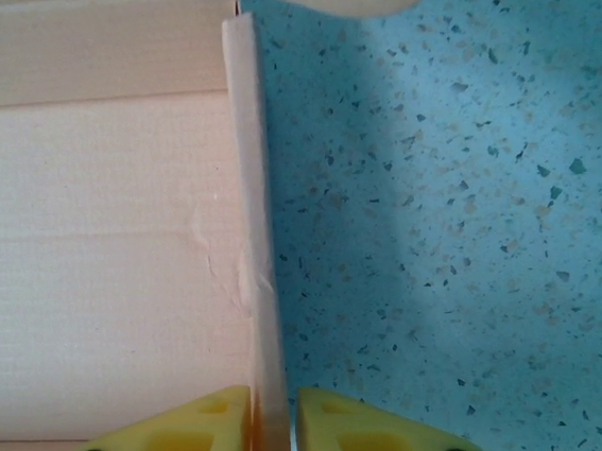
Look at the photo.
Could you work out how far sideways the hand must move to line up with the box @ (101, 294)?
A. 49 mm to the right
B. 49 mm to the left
B

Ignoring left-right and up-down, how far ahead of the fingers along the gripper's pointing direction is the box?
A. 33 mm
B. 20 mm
A

